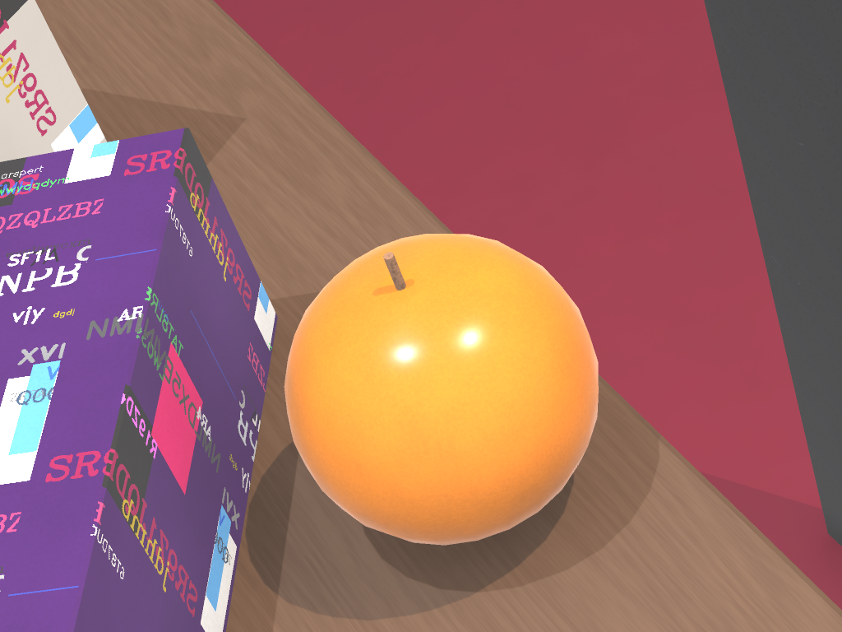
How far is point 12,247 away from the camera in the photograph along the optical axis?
1.722ft

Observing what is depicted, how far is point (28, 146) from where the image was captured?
1.975ft

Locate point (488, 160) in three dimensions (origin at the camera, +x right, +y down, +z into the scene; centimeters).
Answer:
(5.9, -13.5, 177.3)

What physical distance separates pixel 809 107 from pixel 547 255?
63.4 centimetres

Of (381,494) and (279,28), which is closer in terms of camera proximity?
(381,494)

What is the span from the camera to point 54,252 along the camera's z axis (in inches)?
20.42

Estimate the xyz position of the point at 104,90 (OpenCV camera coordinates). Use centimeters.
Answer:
(-10.8, -7.7, 69.8)

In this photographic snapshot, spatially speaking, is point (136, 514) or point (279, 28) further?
point (279, 28)

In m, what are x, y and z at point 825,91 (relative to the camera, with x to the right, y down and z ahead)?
(0.201, -0.111, 1.017)

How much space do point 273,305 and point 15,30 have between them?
0.356ft

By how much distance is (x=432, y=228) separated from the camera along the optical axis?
0.60 m

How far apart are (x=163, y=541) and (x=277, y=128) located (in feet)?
0.68

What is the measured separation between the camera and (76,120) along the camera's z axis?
2.022 feet

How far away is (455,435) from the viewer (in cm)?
46.5

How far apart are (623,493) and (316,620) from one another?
8.2cm

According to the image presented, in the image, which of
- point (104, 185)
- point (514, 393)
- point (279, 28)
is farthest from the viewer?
point (279, 28)

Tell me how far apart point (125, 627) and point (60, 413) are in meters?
0.05

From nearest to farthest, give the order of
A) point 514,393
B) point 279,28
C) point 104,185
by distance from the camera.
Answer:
point 514,393 → point 104,185 → point 279,28

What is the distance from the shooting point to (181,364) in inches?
20.08

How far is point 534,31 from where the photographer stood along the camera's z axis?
1885 millimetres

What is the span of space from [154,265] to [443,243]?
73 mm

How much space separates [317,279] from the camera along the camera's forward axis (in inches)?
23.54
